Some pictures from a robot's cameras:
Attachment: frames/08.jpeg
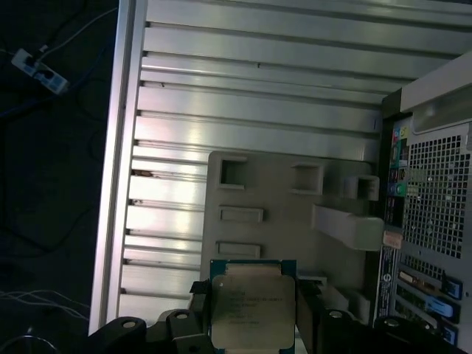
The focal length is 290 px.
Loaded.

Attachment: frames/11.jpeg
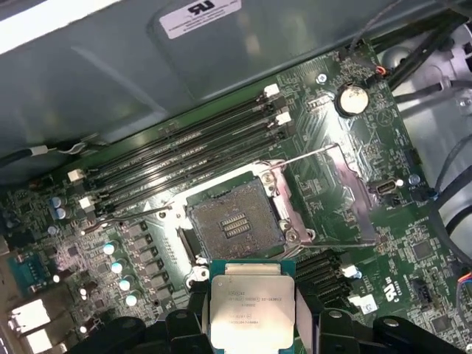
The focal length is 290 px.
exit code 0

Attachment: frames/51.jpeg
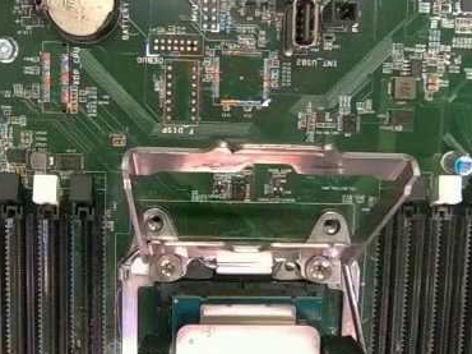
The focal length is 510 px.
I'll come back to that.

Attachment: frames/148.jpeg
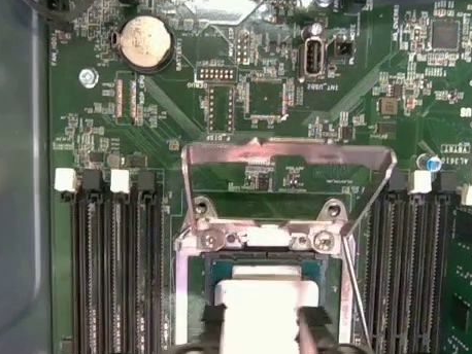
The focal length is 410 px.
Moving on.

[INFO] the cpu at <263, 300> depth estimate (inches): 6.5
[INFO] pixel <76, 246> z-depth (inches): 6.7
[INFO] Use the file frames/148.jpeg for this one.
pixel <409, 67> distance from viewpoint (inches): 6.6
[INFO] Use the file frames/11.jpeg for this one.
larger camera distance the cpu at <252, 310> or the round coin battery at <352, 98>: round coin battery
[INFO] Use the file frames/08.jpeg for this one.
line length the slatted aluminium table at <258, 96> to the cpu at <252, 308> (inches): 12.0
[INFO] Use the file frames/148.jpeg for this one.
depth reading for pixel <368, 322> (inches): 7.0
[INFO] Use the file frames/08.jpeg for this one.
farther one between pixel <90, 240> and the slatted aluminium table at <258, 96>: pixel <90, 240>
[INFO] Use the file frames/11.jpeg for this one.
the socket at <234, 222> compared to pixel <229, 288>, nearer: pixel <229, 288>
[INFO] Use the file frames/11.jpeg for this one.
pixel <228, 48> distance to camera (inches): 5.7
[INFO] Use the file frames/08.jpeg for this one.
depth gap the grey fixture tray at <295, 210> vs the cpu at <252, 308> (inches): 9.5
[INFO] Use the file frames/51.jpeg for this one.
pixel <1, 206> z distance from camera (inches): 5.8
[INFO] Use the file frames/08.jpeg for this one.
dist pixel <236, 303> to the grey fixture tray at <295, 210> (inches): 10.0
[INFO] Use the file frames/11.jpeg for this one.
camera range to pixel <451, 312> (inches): 8.6
